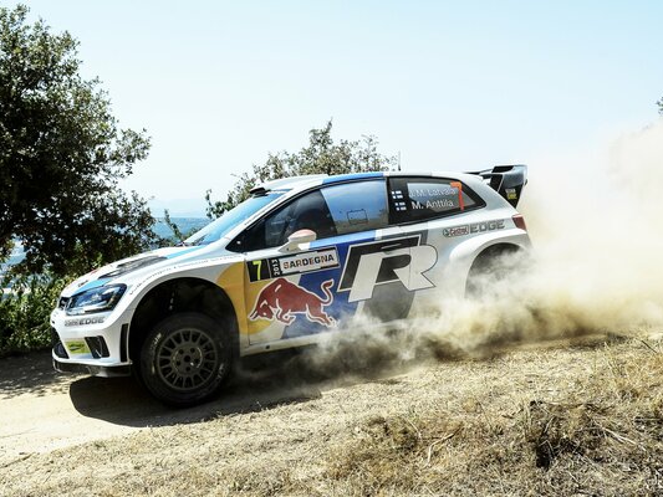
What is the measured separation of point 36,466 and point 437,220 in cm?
430

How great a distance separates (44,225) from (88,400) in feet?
13.6

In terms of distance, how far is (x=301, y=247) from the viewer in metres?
6.14

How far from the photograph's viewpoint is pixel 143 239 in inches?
423

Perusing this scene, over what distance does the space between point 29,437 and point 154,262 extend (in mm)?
1787

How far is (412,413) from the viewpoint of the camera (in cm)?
448

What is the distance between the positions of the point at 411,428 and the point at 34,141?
7103mm

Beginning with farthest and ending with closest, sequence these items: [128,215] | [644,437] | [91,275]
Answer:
[128,215] > [91,275] > [644,437]

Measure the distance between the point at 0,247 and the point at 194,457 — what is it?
7.21 m

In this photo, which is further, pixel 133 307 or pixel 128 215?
pixel 128 215

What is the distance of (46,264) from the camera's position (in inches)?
398

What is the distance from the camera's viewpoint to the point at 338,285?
621cm

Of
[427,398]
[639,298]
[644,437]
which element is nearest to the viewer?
[644,437]

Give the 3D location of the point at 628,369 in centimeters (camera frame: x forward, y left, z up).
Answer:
(498, -226, -92)

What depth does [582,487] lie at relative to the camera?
3452mm

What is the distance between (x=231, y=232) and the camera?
6.17m

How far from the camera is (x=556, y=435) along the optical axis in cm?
381

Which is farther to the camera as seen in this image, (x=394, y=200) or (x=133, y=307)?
(x=394, y=200)

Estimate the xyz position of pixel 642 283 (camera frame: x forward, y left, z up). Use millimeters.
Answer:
(7664, -3629, -414)

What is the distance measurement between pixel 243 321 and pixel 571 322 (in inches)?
147

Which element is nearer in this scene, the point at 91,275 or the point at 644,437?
the point at 644,437

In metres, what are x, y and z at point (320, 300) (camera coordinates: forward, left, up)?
(6.14, 0.11, -0.49)

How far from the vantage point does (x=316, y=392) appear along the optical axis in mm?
5917
